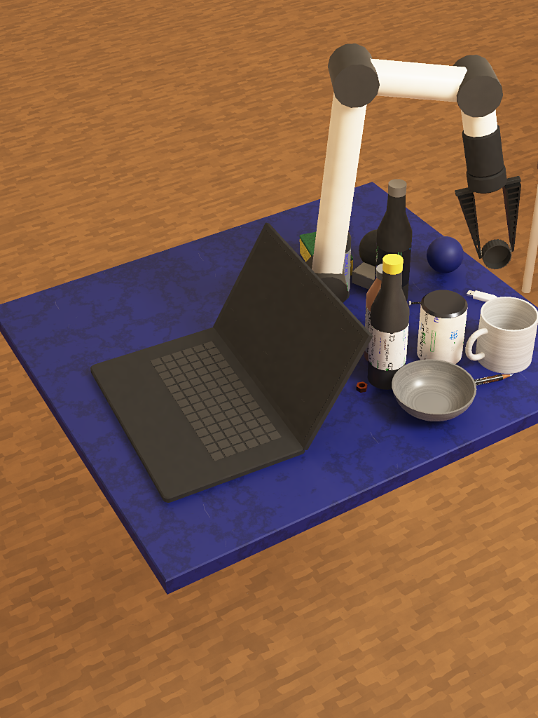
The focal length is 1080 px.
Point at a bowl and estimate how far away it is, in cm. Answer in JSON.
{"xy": [433, 389], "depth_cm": 172.2}
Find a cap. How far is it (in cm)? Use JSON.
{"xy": [496, 254], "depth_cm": 177.5}
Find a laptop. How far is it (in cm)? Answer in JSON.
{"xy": [238, 377], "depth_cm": 174.4}
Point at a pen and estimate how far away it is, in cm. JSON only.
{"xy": [491, 378], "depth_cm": 173.2}
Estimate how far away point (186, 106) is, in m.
4.519
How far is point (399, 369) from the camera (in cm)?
170.3
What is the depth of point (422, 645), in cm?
242.7
